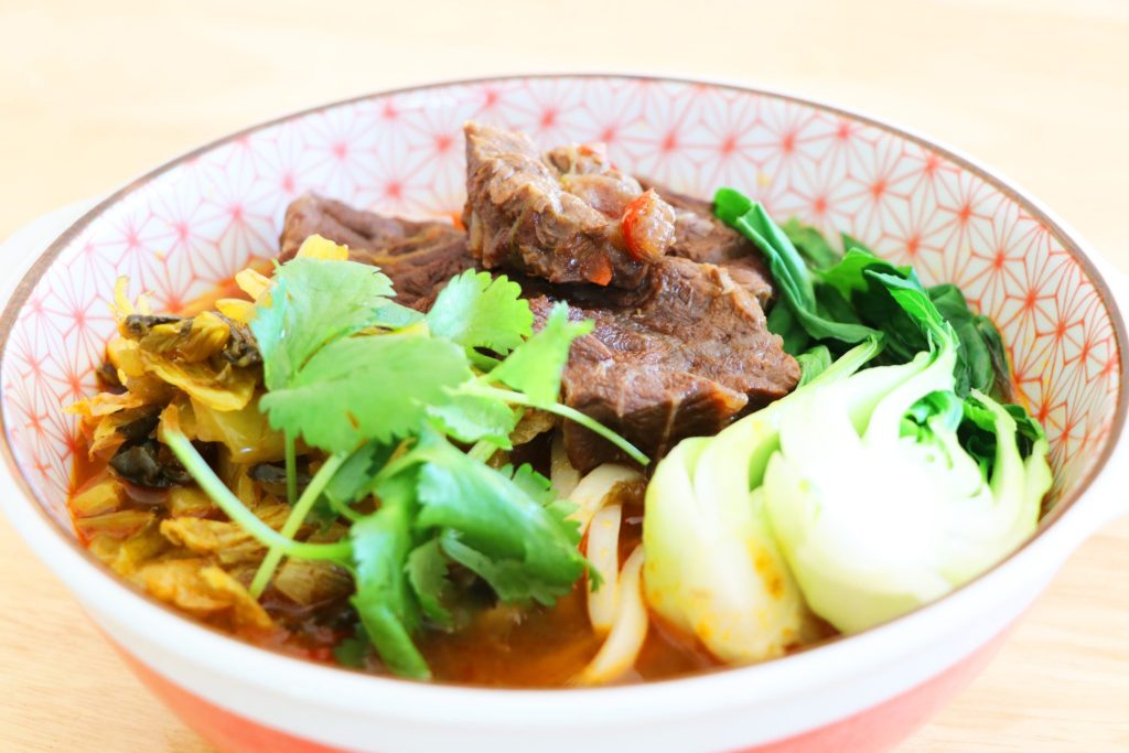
**Question:** Am I right that the bok choy is wider than 10 cm?
**Answer:** No.

**Question:** Could you figure out which of the bok choy and the braised beef chunk seen at <669, 362> is farther away?
**Answer:** I'd go with the braised beef chunk.

**Question:** Set the gripper width for the cilantro sprig: how wide is it (centimeters)?
**Answer:** Just about 5.8 cm.

**Question:** The braised beef chunk seen at <669, 362> width (centimeters)?
**Answer:** Probably around 3.9 cm.

